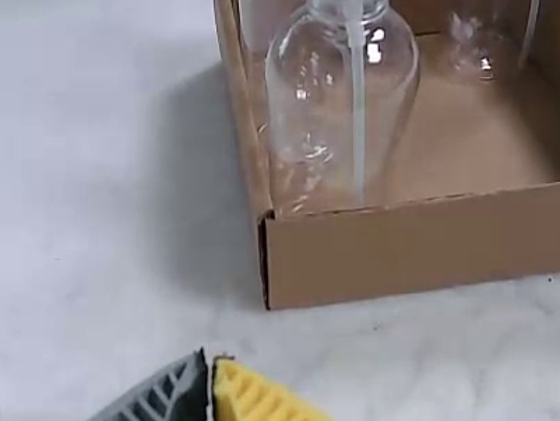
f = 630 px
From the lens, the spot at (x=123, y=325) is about 21.2 cm away.
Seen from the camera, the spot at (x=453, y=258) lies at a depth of 21.1 cm.
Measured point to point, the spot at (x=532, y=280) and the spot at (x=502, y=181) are 4.5 cm apart.
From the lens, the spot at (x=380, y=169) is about 18.7 cm away.
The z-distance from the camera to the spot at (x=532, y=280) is 22.6 cm.
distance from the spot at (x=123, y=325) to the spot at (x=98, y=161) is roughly 8.3 cm
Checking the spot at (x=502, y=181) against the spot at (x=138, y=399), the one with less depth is the spot at (x=138, y=399).
